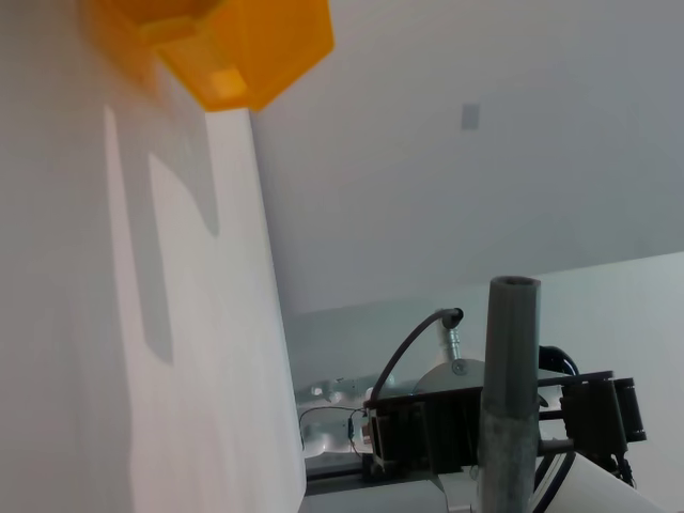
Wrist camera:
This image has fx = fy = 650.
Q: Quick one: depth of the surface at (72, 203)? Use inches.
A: 11.3 inches
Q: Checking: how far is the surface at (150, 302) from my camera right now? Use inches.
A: 14.1 inches
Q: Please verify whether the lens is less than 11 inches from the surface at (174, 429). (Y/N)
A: N
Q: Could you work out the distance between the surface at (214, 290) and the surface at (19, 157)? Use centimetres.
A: 25.0 centimetres
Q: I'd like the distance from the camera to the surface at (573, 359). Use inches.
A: 85.0 inches
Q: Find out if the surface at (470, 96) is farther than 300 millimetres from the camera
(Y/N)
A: Y
